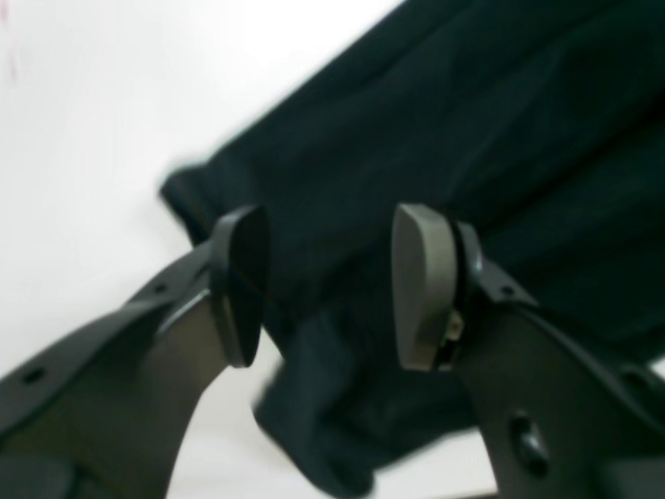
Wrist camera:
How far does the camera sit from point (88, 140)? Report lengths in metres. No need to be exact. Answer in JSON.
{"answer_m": 0.24}
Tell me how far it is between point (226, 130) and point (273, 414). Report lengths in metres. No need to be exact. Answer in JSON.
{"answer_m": 0.17}
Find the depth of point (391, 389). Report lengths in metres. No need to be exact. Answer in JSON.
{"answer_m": 0.20}
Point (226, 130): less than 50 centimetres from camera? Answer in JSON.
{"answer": true}
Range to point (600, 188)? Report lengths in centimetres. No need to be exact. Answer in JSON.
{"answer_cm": 15}
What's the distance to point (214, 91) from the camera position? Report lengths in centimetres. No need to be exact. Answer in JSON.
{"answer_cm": 21}
